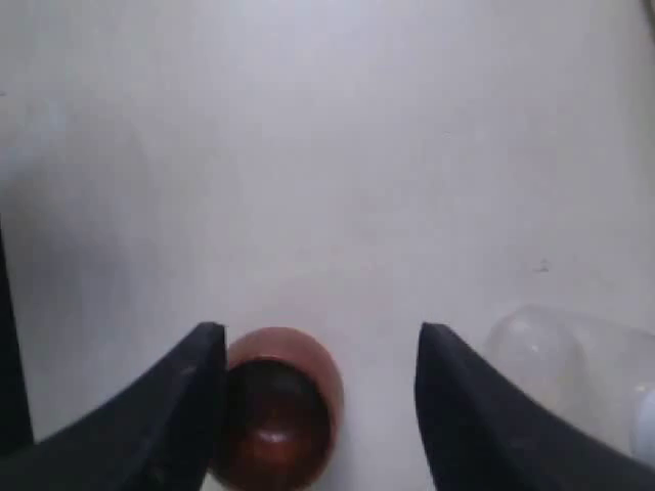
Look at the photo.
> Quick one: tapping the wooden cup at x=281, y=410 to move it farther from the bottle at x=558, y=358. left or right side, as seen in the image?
right
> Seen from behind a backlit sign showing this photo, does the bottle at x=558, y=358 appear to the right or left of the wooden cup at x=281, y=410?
left
